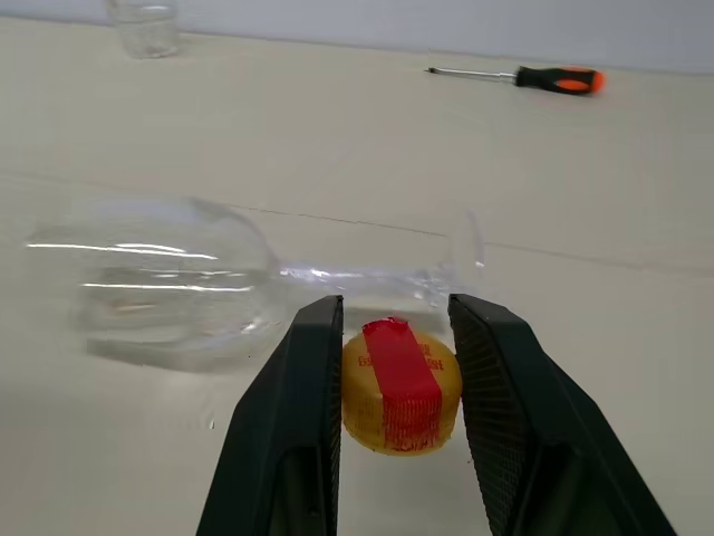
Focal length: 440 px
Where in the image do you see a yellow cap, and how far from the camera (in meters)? (x=401, y=384), 0.079 m
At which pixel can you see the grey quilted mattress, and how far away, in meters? I don't see the grey quilted mattress anywhere in the frame.
